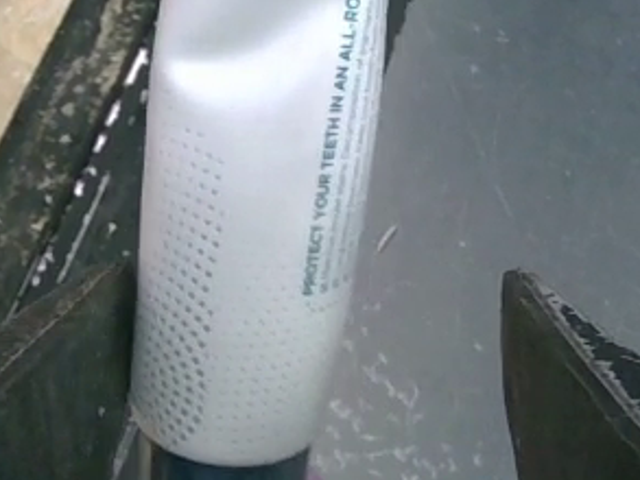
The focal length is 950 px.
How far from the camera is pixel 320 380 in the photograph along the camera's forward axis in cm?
14.2

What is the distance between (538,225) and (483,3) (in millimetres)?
121

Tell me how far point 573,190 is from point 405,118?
0.365 ft

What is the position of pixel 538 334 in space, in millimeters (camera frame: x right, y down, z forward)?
(27, 12, 118)

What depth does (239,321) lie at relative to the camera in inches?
5.23

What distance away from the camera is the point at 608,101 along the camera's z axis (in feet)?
1.711

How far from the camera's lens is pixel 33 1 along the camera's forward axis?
38.6 centimetres

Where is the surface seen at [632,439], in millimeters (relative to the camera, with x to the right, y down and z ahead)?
(27, 17, 82)

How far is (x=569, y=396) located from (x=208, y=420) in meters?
0.058

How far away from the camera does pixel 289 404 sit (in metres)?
0.141

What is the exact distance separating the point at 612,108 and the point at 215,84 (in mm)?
444

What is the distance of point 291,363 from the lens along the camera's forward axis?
0.450 ft

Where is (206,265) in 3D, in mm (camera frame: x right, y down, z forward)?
(-15, 3, 130)

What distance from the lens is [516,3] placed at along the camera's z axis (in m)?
0.494

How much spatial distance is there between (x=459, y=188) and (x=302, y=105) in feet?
1.179

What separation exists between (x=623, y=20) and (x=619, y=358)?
1.546 ft

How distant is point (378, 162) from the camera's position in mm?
450

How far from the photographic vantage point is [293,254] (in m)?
0.129
